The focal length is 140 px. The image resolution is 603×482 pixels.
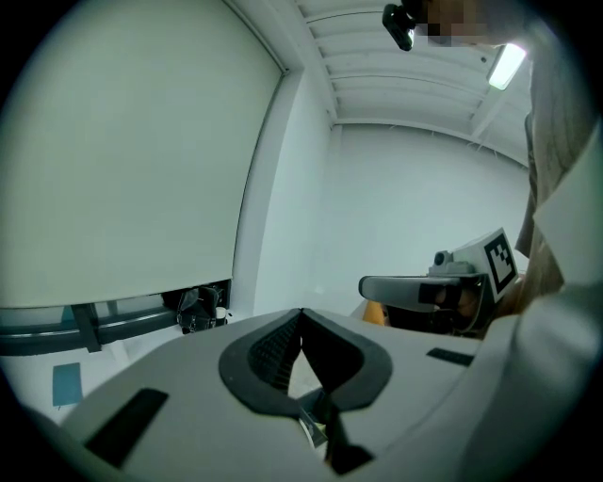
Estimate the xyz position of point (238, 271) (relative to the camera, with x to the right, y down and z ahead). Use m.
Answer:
(-0.432, 0.214, 0.941)

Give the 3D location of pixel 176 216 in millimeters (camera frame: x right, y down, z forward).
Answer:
(-581, -114, 540)

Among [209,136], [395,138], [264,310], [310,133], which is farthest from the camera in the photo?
[395,138]

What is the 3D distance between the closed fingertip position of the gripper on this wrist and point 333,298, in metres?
1.765

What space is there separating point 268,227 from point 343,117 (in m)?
1.927

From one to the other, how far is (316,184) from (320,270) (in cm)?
103.1

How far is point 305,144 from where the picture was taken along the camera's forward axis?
1130 millimetres

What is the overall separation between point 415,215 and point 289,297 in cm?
168.5

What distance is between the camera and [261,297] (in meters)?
0.952

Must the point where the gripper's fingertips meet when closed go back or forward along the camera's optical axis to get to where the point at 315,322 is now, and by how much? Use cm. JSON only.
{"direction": "back", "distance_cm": 2.2}

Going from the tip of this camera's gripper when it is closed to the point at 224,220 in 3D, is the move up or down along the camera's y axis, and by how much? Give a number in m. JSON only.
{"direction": "up", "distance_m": 0.178}

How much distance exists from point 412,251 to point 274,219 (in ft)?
4.995

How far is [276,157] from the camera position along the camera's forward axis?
33.53 inches

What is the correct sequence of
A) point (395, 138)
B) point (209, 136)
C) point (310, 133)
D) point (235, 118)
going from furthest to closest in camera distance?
point (395, 138)
point (310, 133)
point (235, 118)
point (209, 136)

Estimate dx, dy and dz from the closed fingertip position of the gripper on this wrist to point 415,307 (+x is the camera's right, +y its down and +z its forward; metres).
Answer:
(0.105, 0.012, 0.001)

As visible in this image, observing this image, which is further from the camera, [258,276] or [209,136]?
[258,276]

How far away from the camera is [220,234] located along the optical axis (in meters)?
0.801

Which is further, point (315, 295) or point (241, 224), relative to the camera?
point (315, 295)

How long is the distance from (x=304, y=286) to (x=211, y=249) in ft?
4.225

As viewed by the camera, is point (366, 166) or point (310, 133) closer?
point (310, 133)

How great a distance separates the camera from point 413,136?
133.3cm

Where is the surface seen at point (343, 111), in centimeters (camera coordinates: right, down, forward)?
(60.3, -183.0, 155.0)

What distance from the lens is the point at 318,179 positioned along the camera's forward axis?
1573 millimetres

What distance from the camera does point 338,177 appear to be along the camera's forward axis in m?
1.705

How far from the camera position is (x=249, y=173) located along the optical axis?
926 millimetres

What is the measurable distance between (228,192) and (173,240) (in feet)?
1.361

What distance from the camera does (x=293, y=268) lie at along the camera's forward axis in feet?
4.448
